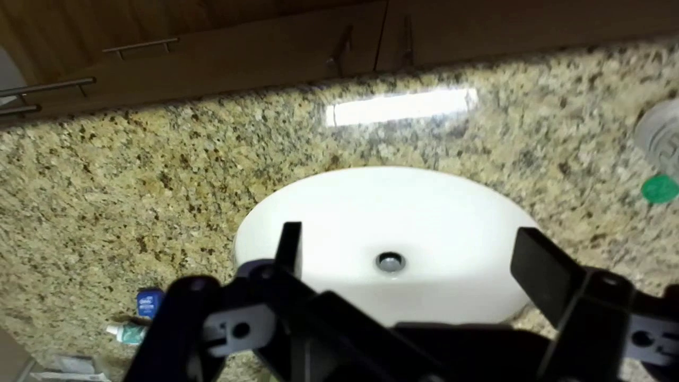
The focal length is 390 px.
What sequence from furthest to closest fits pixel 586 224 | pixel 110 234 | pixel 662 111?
pixel 110 234 → pixel 586 224 → pixel 662 111

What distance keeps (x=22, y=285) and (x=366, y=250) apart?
1.884 feet

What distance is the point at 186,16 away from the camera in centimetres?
118.9

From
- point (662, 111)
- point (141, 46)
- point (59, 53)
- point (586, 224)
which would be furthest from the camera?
point (59, 53)

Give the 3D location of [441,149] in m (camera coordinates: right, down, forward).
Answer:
(0.108, -0.045, 0.411)

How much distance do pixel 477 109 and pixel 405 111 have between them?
0.070 metres

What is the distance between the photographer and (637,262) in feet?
1.487

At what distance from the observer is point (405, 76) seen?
379 mm

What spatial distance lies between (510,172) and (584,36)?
0.470 ft

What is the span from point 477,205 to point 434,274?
130 mm

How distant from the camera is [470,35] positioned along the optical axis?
45.6 cm

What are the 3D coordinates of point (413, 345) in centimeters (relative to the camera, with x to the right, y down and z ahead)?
(1.5, 3.1, 7.8)

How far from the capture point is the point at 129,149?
46.2 cm

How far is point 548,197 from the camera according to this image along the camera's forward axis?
42.3 cm

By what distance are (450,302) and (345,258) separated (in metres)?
0.167

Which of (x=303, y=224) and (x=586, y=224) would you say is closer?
(x=586, y=224)

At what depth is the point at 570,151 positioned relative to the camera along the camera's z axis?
1.285 ft

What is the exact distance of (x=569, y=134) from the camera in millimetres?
383

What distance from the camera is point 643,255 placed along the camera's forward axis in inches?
17.57

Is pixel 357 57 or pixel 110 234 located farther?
pixel 110 234

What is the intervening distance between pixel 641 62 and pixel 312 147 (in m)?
0.313

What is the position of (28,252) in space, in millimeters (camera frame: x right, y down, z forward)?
(-471, 91, 591)

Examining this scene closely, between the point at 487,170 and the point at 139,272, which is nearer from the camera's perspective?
the point at 487,170
